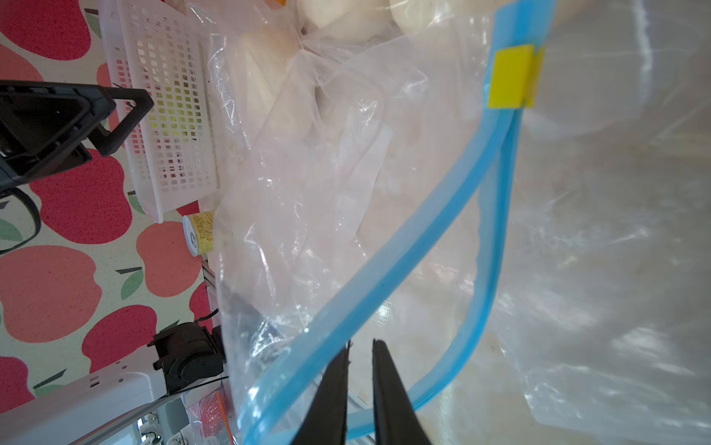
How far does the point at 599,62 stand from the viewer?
0.112 metres

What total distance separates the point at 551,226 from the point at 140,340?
852mm

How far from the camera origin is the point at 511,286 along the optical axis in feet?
0.508

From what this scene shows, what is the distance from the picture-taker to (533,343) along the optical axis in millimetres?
152

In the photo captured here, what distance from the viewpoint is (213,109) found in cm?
44.6

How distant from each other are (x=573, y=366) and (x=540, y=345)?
0.016 metres

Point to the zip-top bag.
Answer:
[327, 191]

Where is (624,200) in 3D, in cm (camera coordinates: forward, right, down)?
(11.5, 12.4, -0.6)

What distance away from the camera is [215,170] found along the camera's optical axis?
0.486 m

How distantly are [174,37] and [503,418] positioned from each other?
60.8cm

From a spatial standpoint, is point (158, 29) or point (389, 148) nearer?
point (389, 148)

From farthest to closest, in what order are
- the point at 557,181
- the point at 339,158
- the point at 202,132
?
the point at 202,132 → the point at 339,158 → the point at 557,181

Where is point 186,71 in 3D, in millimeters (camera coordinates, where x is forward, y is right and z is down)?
(424, -293, -227)

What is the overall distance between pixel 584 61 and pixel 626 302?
0.109 m

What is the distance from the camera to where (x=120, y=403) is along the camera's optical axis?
1.022ft

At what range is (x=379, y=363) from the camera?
0.083 meters

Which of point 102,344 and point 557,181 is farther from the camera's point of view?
point 102,344

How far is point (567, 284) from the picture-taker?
13.6 centimetres
